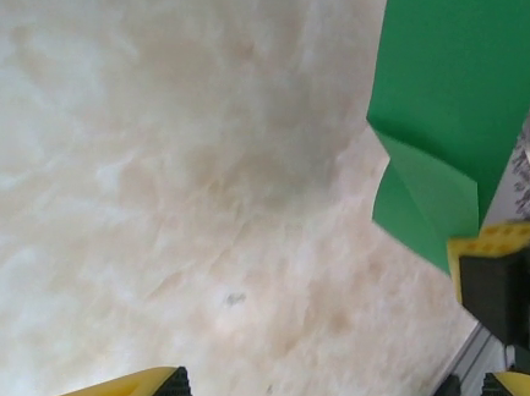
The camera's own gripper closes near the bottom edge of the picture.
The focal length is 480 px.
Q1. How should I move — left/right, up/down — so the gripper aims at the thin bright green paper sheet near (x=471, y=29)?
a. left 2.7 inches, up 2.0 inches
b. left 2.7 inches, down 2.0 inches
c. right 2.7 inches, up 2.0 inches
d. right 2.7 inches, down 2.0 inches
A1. c

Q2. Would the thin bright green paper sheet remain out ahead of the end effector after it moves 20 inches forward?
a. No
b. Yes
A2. a

